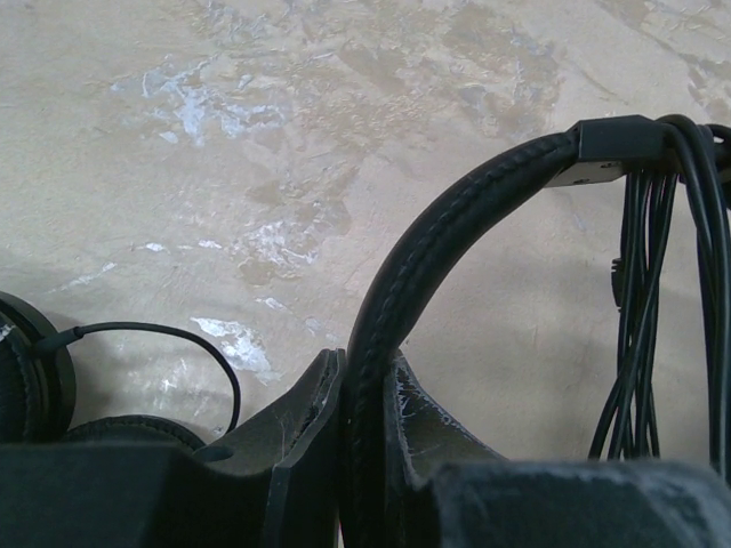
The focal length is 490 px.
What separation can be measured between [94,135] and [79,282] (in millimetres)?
68

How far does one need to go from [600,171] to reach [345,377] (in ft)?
0.283

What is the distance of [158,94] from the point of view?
0.234 m

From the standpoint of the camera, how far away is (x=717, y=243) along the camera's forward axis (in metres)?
0.118

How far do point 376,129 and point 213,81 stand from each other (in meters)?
0.082

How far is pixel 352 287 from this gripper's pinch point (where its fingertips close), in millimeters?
78

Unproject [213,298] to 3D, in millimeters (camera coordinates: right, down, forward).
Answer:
(-65, 10, 212)

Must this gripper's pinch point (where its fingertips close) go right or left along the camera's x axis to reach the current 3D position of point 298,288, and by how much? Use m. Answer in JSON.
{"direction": "left", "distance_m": 0.030}

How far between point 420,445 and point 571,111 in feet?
0.830

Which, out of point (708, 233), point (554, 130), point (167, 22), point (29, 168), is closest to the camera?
point (708, 233)

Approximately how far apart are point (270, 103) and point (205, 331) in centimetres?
11.4

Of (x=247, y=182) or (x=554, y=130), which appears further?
(x=554, y=130)

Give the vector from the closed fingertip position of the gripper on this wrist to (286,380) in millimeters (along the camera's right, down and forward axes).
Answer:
(-34, 18, 60)

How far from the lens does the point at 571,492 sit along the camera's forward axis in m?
0.031

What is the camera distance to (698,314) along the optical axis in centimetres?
24.9

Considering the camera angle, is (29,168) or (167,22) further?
(167,22)

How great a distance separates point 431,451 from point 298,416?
0.094 ft

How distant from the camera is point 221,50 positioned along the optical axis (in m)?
0.245

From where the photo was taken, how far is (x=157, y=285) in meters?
0.210

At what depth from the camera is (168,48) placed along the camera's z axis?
24.1 centimetres

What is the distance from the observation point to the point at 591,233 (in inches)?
9.91

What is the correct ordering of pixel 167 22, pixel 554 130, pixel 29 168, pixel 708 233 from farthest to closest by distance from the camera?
pixel 554 130 > pixel 167 22 > pixel 29 168 > pixel 708 233

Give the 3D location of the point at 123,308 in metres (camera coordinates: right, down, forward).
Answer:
(-0.099, 0.014, 0.205)

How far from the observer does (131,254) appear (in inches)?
8.35

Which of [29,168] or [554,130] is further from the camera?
[554,130]

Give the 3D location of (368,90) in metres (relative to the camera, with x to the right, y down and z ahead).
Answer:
(0.002, -0.094, 0.253)

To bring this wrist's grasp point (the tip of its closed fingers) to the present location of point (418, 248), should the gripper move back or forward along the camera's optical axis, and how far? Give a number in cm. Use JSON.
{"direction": "back", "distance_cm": 2.8}
